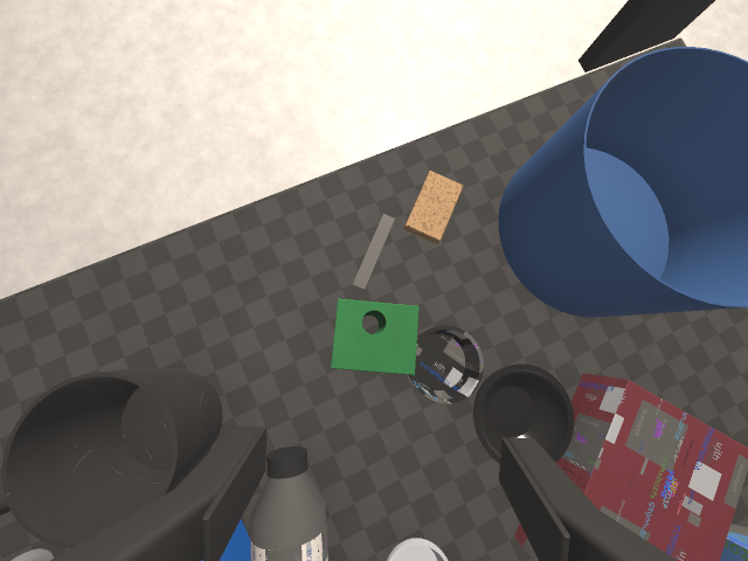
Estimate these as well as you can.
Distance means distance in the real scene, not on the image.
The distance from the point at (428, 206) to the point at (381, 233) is 50 millimetres.
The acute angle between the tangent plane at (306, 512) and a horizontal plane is 48 deg.
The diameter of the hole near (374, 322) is 18 millimetres.
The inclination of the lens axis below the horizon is 79 deg.
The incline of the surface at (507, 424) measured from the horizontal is 0 deg.
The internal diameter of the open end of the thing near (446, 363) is 56 millimetres.
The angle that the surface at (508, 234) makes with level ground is 89 deg.
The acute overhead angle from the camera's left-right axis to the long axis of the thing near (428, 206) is 66 deg.
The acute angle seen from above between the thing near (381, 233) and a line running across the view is 67 deg.
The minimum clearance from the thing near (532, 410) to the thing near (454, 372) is 4 millimetres.
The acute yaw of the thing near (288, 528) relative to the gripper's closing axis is 84 deg.
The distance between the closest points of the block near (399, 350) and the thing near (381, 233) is 16 millimetres.
